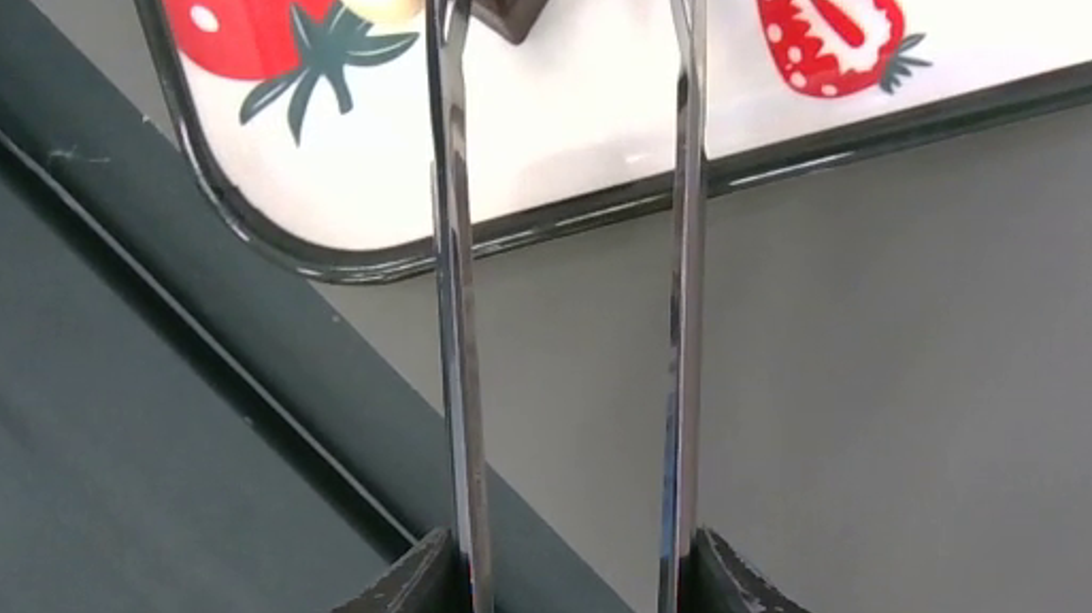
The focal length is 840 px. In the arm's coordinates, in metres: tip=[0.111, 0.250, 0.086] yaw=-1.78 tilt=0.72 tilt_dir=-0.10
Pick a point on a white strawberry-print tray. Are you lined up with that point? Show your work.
White strawberry-print tray: pixel (863, 18)
Where the gripper would land if lowered vertically: (605, 459)
Error right in the image ≈ 0.060 m
Error up in the image ≈ 0.109 m
Image right, in the arm's axes = (cos(yaw), sin(yaw)) = (cos(-1.78), sin(-1.78)) = (-0.208, -0.978)
Image up, in the arm's axes = (-sin(yaw), cos(yaw)) = (0.978, -0.208)
Move = error right · image right + error up · image up = 0.060 · (-0.208, -0.978) + 0.109 · (0.978, -0.208) = (0.094, -0.081) m
New position = tip + move = (0.111, 0.250) + (0.094, -0.081) = (0.205, 0.169) m
Distance to move = √(0.094² + (-0.081)²) = 0.124 m
Lined up (within 0.02 m)? 0.124 ≥ 0.02, so no
